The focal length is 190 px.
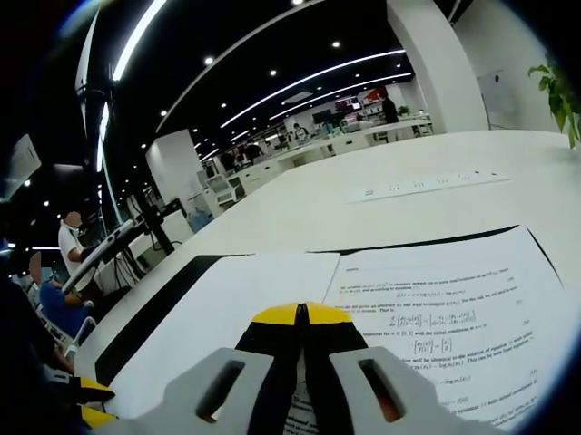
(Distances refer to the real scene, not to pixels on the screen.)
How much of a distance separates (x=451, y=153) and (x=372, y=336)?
18.67 inches

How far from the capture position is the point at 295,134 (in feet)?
17.775

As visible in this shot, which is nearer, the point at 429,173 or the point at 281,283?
the point at 281,283

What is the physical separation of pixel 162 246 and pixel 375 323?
1.989 feet

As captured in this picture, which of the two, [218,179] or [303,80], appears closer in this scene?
[218,179]

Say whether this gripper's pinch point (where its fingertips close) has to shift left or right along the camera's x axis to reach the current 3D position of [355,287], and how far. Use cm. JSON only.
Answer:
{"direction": "right", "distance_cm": 3.7}

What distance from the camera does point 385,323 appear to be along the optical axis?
0.298 feet

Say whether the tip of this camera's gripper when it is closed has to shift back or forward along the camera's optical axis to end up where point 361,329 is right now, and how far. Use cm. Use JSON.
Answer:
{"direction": "back", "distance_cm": 3.1}

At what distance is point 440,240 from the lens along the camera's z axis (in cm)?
13.8

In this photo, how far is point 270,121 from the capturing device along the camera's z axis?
5416 millimetres

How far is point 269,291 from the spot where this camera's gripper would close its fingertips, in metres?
0.049

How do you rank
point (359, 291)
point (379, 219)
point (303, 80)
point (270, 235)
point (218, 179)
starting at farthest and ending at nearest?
point (303, 80) → point (218, 179) → point (270, 235) → point (379, 219) → point (359, 291)

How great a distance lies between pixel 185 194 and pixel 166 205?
1.890 ft

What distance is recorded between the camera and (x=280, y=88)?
13.651 feet

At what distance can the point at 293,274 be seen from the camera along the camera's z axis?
17.3cm

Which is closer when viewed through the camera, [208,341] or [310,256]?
[208,341]

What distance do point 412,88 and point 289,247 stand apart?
7.017 metres

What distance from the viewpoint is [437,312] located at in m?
0.079

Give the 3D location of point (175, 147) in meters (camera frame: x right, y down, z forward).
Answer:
(-3.047, -1.876, 3.813)

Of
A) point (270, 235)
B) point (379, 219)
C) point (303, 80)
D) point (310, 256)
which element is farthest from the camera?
point (303, 80)

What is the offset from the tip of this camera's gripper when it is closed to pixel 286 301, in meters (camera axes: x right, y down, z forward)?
(-0.013, 0.001, 0.017)

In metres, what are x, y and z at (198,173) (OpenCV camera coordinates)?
(-2.053, -1.009, 3.494)

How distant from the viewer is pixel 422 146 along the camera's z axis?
0.487m

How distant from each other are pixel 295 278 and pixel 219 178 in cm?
319.8

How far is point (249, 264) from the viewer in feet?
0.748

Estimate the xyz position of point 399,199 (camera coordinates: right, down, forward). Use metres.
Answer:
(0.141, -0.031, 0.238)

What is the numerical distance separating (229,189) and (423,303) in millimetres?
3166
